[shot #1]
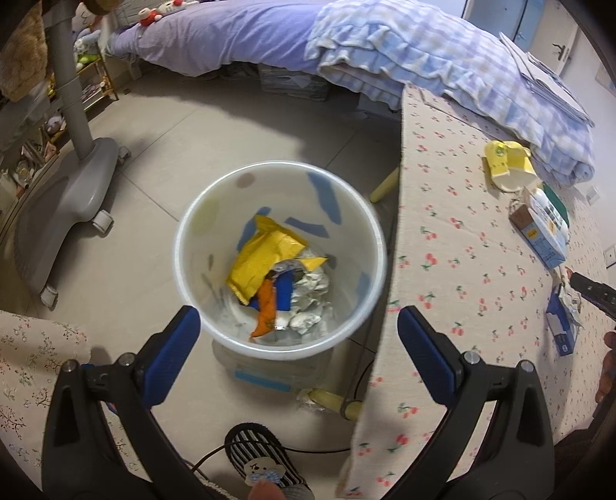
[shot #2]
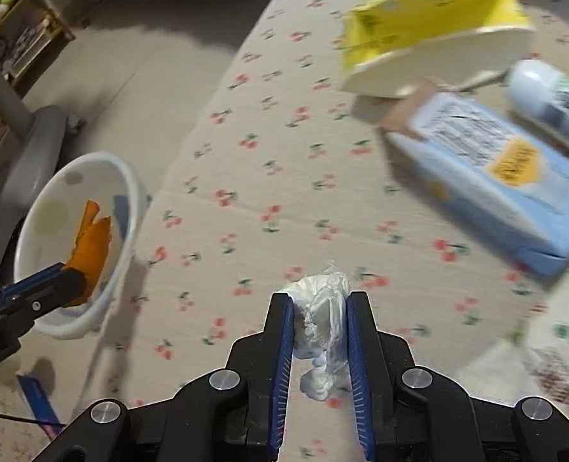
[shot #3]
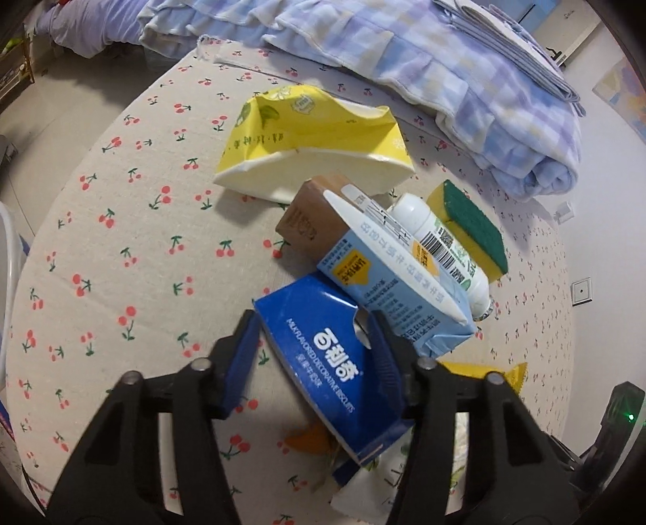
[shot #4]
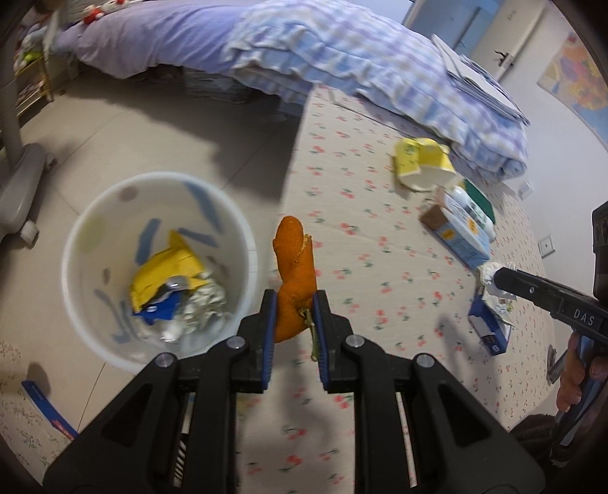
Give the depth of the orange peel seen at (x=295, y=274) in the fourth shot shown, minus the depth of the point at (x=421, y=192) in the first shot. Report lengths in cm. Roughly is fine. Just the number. -10
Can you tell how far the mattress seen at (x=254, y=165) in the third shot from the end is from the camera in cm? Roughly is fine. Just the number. 27
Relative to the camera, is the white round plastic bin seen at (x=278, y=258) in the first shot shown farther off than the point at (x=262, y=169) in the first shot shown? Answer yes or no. yes
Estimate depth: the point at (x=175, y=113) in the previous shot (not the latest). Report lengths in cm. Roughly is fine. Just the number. 16
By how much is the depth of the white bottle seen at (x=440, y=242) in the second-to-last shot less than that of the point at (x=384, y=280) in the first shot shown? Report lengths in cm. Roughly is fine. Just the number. 4
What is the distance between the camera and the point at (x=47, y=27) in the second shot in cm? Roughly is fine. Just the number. 128
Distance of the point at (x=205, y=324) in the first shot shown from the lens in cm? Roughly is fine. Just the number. 16
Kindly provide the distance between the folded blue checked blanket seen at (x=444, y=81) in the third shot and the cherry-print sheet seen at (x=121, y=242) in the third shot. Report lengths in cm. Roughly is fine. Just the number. 29
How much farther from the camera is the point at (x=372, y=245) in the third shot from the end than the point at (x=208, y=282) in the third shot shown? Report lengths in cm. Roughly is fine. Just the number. 9
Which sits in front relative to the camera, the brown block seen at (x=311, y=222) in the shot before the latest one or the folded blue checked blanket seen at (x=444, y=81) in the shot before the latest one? brown block
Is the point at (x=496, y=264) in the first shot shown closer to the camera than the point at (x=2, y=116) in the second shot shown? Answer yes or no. yes
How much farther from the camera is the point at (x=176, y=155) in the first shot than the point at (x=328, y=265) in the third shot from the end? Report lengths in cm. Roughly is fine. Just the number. 43
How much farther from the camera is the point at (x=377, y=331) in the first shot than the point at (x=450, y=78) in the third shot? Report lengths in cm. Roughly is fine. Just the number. 29
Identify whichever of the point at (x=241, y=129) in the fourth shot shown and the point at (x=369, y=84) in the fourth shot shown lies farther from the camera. point at (x=241, y=129) in the fourth shot shown
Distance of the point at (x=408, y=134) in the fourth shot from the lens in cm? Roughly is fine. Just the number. 37
